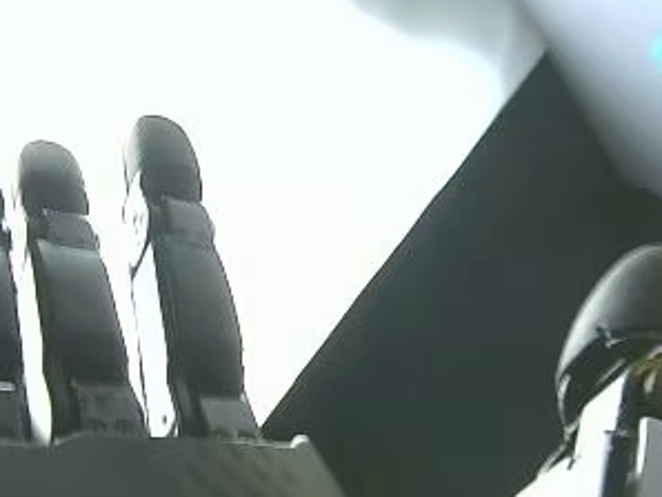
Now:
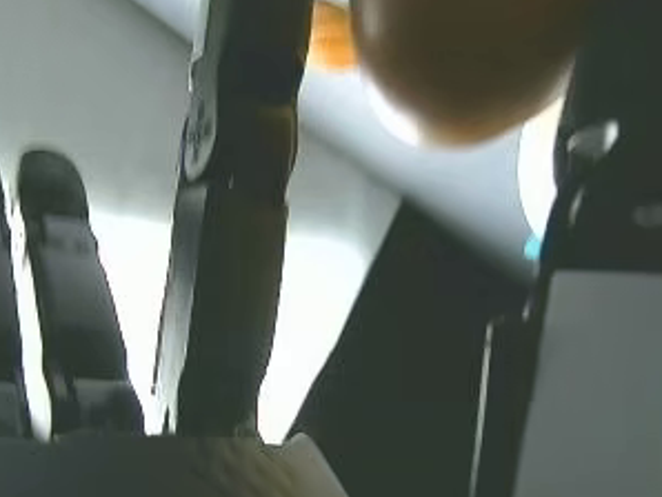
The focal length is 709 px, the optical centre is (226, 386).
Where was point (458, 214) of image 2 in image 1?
[595, 56]
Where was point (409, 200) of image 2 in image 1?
[552, 51]
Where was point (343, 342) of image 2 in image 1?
[466, 163]
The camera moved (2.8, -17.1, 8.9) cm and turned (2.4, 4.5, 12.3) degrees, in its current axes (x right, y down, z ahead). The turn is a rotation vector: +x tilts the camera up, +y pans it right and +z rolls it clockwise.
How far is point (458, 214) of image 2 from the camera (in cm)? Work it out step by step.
Match in image 1: (595, 56)
Lens distortion: too large to triangulate
Depth by eye ≈ 48.4 cm
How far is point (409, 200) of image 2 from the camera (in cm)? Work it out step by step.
Match in image 1: (552, 51)
Lens distortion: too large to triangulate
Depth by eye ≈ 51.6 cm
